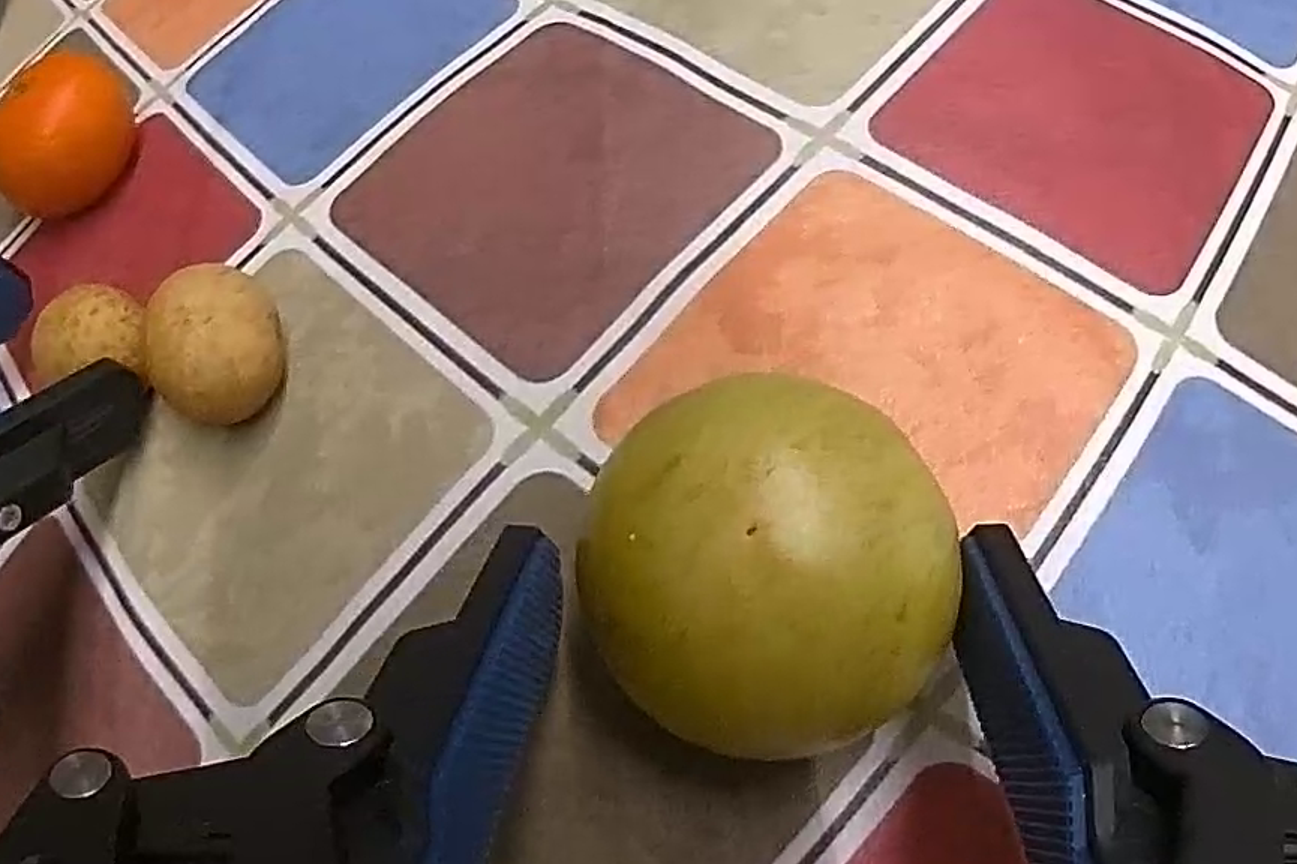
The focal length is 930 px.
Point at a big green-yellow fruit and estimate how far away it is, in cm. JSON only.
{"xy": [769, 548], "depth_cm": 9.4}
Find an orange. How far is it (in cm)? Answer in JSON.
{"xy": [62, 135], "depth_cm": 16.2}
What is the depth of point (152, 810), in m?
0.063
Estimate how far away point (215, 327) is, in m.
0.136
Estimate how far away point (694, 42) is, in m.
0.190
